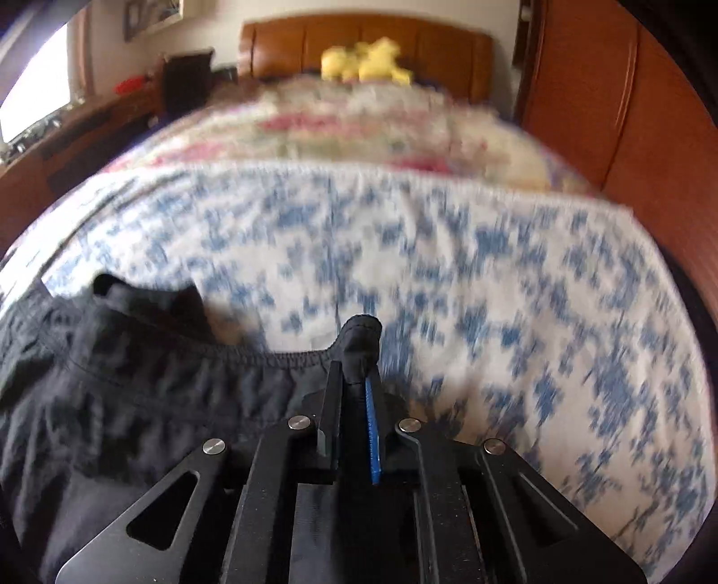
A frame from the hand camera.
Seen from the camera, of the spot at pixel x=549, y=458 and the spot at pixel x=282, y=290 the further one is the spot at pixel x=282, y=290.
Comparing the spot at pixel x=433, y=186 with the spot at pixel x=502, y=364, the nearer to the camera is the spot at pixel x=502, y=364.
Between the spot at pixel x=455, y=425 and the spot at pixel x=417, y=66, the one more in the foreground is the spot at pixel x=455, y=425.
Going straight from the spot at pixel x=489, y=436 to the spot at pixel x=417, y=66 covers 1607 mm.
